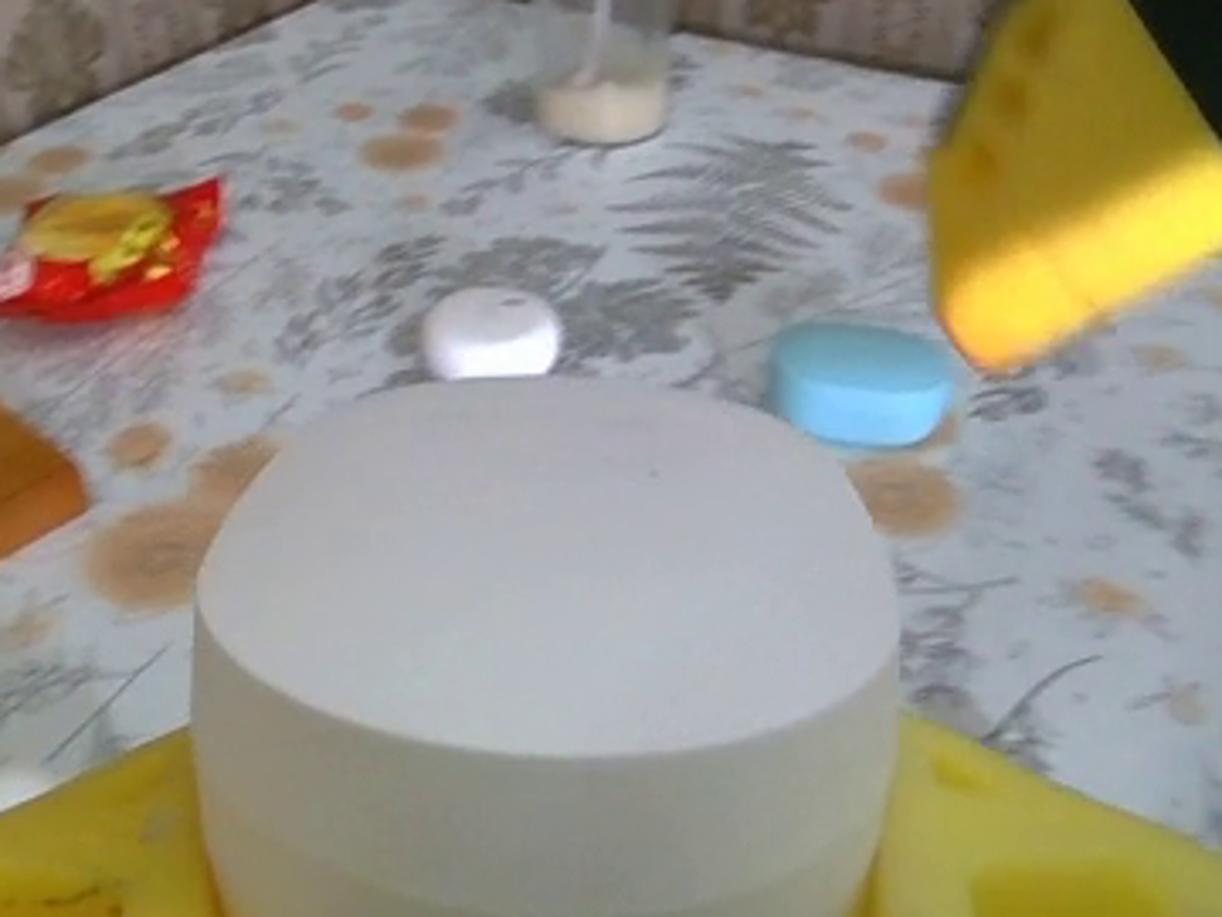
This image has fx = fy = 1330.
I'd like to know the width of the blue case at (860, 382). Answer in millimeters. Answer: About 57 mm.
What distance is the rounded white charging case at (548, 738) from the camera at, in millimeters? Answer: It's 56 mm away.
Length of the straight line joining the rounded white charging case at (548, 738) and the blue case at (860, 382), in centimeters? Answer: Somewhere around 37.5 cm.
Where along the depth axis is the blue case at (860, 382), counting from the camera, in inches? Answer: I'd say 16.4 in.
